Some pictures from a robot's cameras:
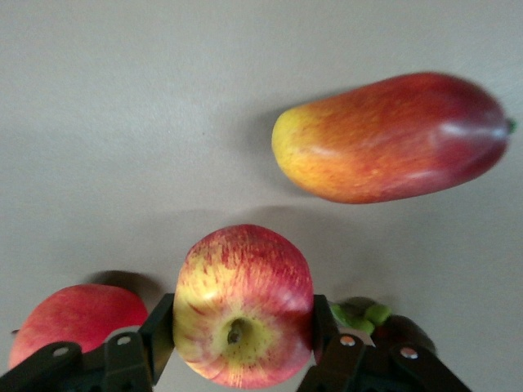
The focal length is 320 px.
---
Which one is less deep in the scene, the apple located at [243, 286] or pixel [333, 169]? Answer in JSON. {"estimate": "apple located at [243, 286]"}
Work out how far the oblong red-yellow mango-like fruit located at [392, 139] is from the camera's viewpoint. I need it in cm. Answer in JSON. {"estimate_cm": 15}
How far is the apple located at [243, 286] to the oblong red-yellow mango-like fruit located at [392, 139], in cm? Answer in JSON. {"estimate_cm": 10}
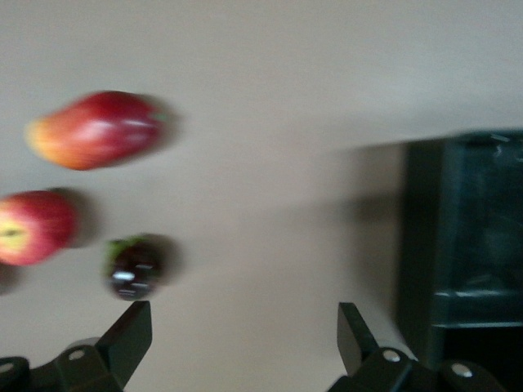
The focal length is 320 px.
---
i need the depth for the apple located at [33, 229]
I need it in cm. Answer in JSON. {"estimate_cm": 29}
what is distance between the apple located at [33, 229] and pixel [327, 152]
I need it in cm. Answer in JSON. {"estimate_cm": 29}
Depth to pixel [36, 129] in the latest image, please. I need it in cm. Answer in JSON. {"estimate_cm": 29}
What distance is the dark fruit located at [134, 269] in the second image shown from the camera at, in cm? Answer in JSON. {"estimate_cm": 31}
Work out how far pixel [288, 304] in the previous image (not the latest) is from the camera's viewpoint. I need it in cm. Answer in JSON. {"estimate_cm": 13}
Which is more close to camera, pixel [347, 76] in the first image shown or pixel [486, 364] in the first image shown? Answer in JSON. {"estimate": "pixel [347, 76] in the first image shown"}
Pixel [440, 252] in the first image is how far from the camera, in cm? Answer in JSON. {"estimate_cm": 22}
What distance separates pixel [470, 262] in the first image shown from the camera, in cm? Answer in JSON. {"estimate_cm": 22}
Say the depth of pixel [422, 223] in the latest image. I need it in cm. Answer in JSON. {"estimate_cm": 29}
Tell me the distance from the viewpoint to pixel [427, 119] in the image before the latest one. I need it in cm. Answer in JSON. {"estimate_cm": 15}
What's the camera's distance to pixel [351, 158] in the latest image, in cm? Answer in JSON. {"estimate_cm": 33}
